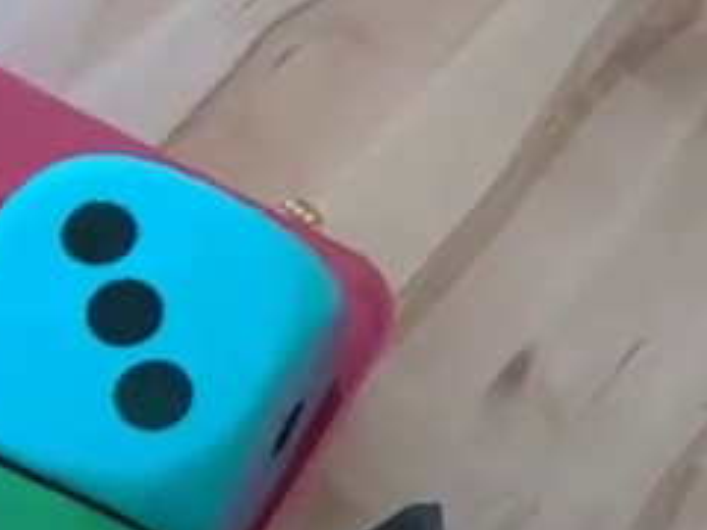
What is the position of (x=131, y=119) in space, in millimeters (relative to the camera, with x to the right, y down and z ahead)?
(-73, -49, 353)

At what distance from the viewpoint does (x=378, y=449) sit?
0.304 metres

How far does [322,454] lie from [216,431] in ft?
0.281

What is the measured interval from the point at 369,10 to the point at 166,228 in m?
0.169

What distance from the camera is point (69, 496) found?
0.221 metres

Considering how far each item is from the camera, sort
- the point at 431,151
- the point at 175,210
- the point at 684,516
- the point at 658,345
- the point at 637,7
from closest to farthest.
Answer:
the point at 175,210
the point at 684,516
the point at 658,345
the point at 431,151
the point at 637,7

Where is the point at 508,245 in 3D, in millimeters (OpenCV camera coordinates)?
(55, -7, 337)

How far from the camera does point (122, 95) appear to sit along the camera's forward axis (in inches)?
14.04

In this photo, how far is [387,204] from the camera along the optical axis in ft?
1.123

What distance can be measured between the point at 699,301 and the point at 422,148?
0.375 ft

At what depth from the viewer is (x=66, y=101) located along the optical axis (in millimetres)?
355

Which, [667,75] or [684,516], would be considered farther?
[667,75]

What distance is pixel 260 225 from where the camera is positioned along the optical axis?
0.805ft

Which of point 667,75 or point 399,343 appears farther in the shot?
point 667,75

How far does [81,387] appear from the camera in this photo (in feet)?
0.737

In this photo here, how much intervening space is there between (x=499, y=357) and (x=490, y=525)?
0.057 meters

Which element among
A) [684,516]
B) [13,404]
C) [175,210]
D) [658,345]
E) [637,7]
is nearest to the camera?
[13,404]

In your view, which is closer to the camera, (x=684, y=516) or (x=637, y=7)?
(x=684, y=516)

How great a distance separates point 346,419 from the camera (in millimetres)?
306

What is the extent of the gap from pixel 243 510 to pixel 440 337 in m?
0.106

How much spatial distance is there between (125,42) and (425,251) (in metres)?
0.131

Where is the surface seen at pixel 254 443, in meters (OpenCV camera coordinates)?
(-0.022, 0.042, 0.228)

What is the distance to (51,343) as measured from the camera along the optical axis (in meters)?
0.229
